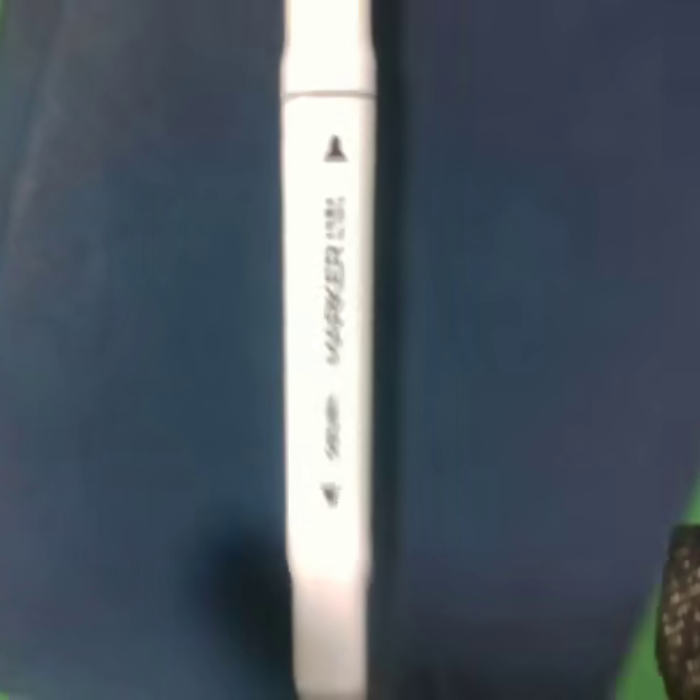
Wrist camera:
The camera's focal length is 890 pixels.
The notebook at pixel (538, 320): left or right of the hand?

right

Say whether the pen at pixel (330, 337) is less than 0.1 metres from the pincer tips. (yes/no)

Yes.

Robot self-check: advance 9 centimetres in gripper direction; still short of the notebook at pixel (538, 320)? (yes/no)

No.

